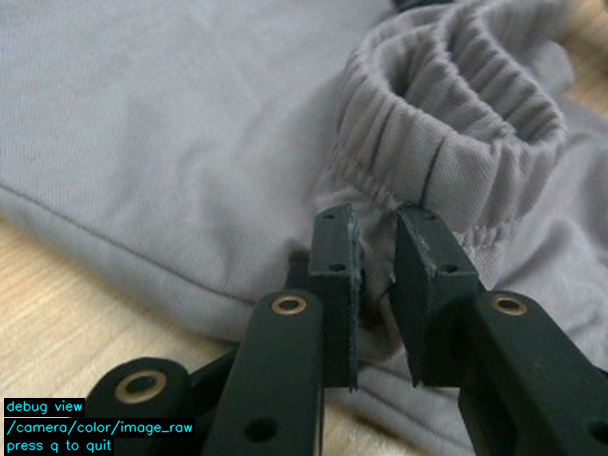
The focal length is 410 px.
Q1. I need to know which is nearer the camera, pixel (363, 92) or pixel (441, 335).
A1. pixel (441, 335)

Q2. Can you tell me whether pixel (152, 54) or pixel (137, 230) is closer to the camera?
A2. pixel (137, 230)

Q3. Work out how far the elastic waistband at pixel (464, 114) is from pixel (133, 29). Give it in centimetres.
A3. 14.1 centimeters

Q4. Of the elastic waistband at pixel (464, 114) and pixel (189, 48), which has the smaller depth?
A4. the elastic waistband at pixel (464, 114)

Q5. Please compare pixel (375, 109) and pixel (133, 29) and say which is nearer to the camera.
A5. pixel (375, 109)

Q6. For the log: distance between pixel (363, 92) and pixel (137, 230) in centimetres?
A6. 7.0 centimeters

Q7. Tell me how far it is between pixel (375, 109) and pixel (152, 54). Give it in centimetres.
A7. 10.9 centimeters

